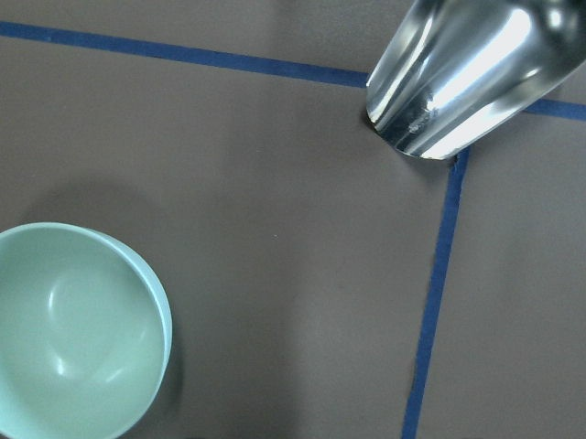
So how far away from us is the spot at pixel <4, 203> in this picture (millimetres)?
305 mm
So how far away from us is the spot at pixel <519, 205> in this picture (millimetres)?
278 mm
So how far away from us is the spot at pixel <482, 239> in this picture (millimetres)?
281 mm
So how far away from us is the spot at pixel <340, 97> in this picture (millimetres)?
281 mm
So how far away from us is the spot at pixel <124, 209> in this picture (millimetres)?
298 mm
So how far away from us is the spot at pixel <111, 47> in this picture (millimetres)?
289 mm
